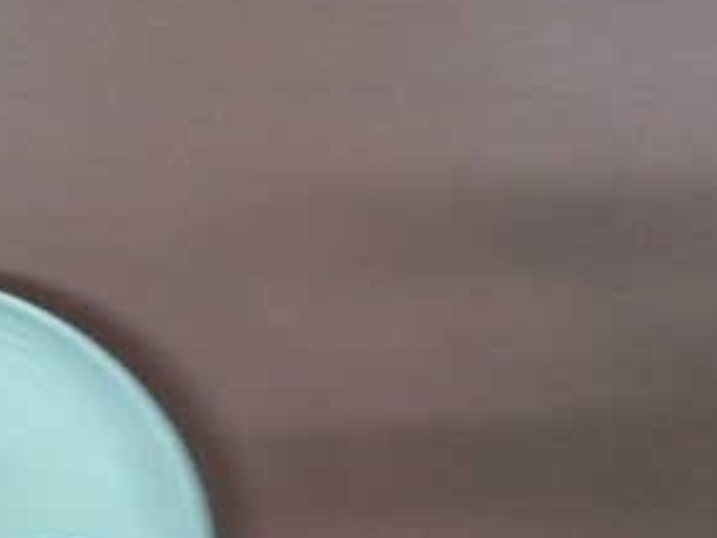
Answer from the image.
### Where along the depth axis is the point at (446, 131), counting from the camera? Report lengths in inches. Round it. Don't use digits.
Thirteen inches.

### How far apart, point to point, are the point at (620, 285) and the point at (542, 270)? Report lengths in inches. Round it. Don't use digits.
One inch.

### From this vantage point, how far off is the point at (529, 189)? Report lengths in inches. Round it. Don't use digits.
Thirteen inches.

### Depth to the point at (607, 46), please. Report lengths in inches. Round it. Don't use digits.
Thirteen inches.

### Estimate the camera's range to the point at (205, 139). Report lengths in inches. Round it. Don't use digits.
Twelve inches.

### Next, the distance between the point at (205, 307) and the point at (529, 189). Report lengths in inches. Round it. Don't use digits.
Four inches.

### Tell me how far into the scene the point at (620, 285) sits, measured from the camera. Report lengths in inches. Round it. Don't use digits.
Thirteen inches.

